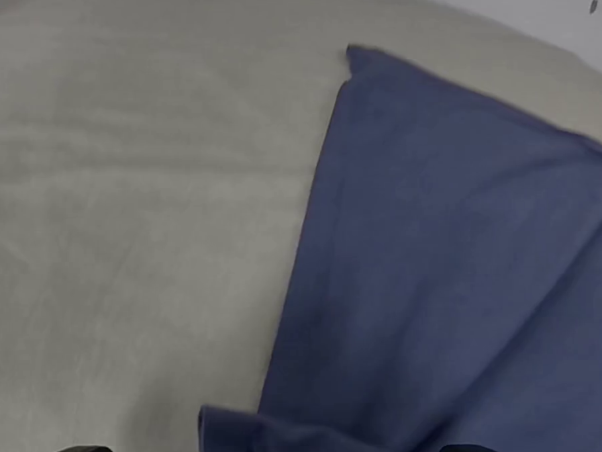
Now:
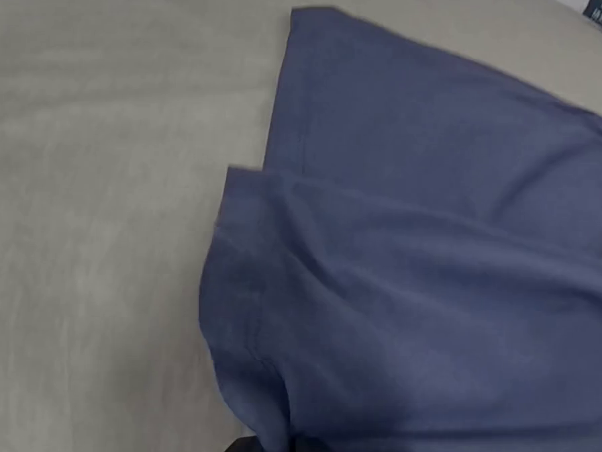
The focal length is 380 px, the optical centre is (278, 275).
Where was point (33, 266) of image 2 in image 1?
[63, 306]
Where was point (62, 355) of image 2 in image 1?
[75, 383]
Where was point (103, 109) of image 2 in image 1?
[139, 175]
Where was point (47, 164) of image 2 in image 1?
[87, 219]
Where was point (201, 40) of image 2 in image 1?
[236, 115]
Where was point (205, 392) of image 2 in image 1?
[182, 433]
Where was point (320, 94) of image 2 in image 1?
[332, 179]
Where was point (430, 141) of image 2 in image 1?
[429, 231]
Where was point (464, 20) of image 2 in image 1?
[497, 99]
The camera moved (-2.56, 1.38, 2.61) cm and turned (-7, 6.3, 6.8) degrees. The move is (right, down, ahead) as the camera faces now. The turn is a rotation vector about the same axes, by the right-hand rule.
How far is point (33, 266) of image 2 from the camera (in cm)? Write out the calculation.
In image 1: (63, 306)
Lens distortion: too large to triangulate
Depth: about 14.1 cm
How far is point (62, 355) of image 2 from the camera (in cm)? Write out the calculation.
In image 1: (75, 383)
Lens distortion: too large to triangulate
Depth: about 12.6 cm
